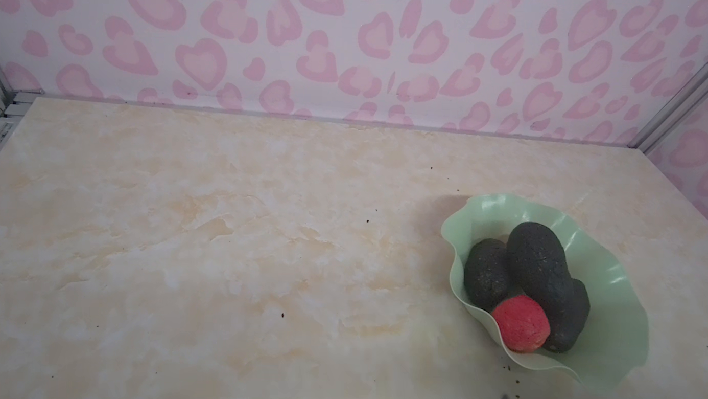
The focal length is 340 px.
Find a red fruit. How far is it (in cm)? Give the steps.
Location: (520, 323)
Opposite edges: (501, 335), (544, 313)
Apparent span = √((544 - 501)² + (335 - 313)²) = 48 px
True span ≈ 4.7 cm
Distance = focal length · true span / apparent span = 340 · 4.7 / 48 = 33.3 cm
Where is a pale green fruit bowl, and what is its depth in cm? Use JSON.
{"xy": [622, 347], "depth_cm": 35.8}
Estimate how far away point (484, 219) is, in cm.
44.1
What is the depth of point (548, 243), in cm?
37.2
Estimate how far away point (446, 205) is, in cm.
51.2
